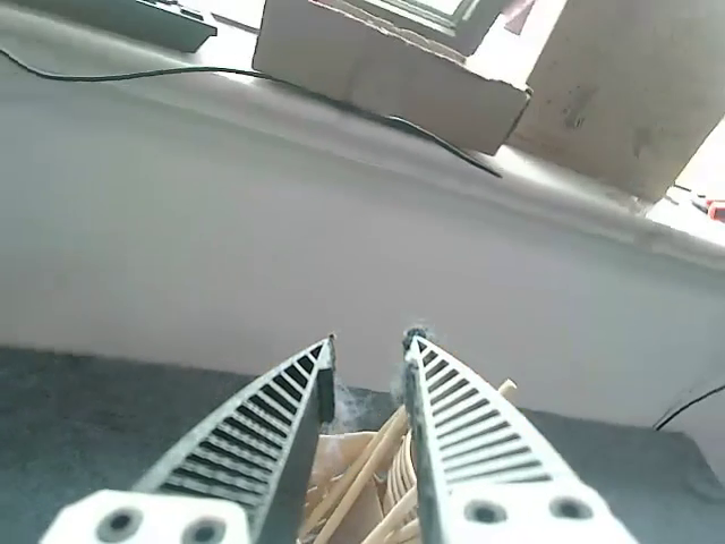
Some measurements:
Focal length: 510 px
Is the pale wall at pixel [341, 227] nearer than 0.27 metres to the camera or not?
No
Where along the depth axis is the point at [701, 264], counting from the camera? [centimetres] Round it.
About 50 centimetres
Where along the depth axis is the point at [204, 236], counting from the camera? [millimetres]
About 400 millimetres
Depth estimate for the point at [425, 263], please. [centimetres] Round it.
About 45 centimetres
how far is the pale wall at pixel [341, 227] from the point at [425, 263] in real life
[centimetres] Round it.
About 9 centimetres
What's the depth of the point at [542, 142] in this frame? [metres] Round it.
About 0.47 metres
